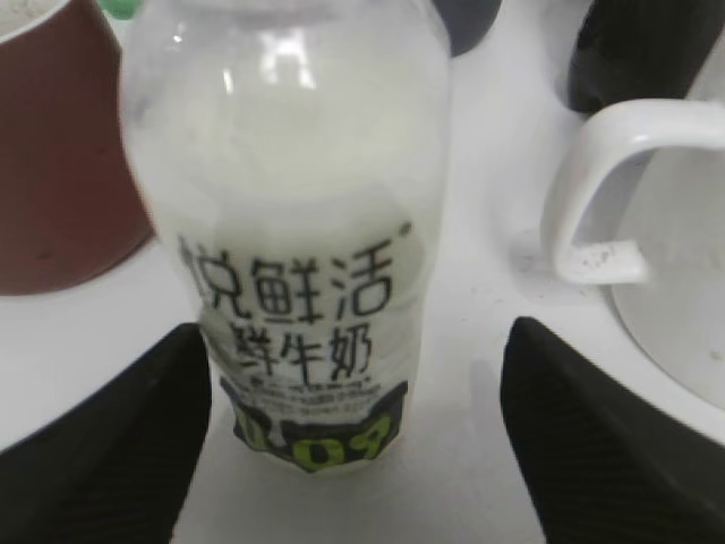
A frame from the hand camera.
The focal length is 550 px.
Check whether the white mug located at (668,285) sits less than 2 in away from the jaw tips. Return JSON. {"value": false}
